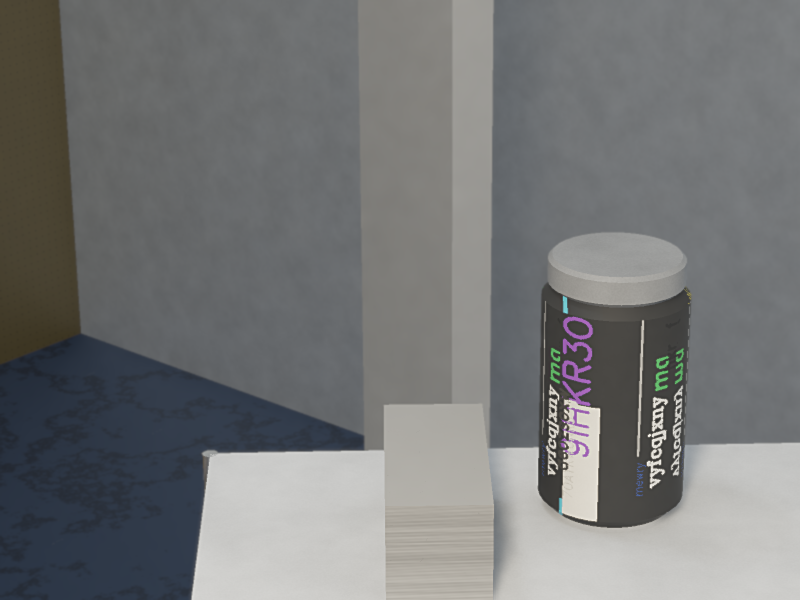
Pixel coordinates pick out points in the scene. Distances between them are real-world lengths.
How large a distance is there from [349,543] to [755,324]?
2790 millimetres

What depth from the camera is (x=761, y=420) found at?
3.785m

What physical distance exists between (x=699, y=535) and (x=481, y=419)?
0.118 m

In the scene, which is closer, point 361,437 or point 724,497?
point 724,497

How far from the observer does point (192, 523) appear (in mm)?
4104

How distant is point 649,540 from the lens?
1.021m

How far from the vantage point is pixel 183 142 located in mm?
4581

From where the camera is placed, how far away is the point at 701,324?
3812mm

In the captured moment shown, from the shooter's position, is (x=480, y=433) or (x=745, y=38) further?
(x=745, y=38)

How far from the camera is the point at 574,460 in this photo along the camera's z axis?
102.1 cm

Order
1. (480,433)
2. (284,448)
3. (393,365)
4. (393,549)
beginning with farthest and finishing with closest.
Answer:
(284,448)
(393,365)
(480,433)
(393,549)

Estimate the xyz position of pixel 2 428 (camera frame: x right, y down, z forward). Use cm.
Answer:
(-83.5, 27.0, 451.4)

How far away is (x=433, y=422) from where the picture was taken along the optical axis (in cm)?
102.8

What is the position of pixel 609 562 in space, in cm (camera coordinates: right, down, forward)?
(9.8, 12.2, 100.1)

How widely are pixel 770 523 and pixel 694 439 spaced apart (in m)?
2.885

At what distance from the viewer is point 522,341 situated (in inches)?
161.58

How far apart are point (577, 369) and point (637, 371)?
0.028m
